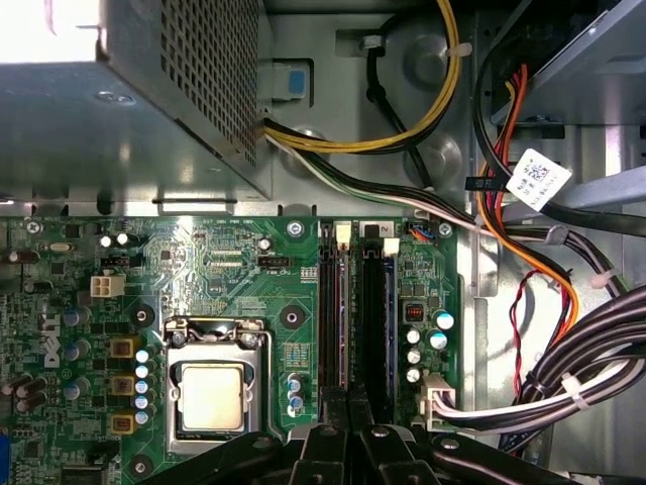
Q1. Depth of the motherboard at pixel <232, 272> from the viewer?
A1. 0.197 m

Q2. Give the depth of pixel <173, 325> relative to the camera.
A2. 0.193 m

Q3. Could you figure out which of pixel <232, 466> and the processor socket at pixel <214, 393> is farther away?
A3. The processor socket at pixel <214, 393>

Q4. The motherboard at pixel <232, 272> is how far from pixel <290, 325>?
A4. 0.038 m

Q5. In terms of distance from the camera, does pixel <260, 454> exceed pixel <294, 113>? (Y/N)
A5. N

Q6. Would you say pixel <290, 325> is behind pixel <482, 429>, depth-wise, from the camera's view? (Y/N)
A6. Y

Q7. Report the depth value at pixel <116, 115>.
A7. 0.079 m

